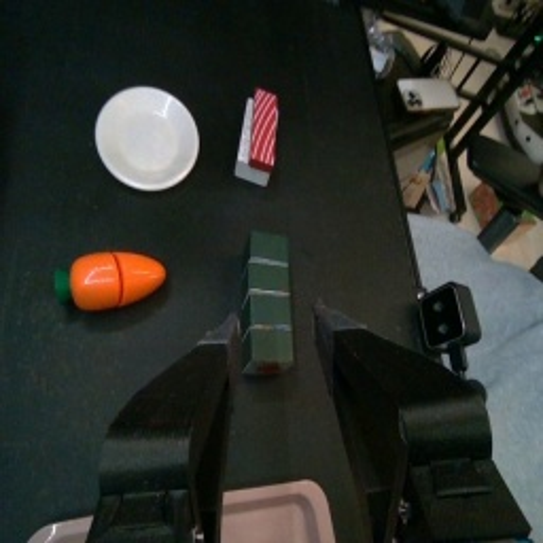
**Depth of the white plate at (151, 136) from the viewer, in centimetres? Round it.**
36 cm

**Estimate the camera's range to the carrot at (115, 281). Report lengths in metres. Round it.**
0.27 m

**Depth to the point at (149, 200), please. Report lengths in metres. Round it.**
0.34 m

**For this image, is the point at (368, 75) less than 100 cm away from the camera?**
yes

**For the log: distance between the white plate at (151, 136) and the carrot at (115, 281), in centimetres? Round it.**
15 cm

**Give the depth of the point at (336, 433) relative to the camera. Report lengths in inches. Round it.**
12 in

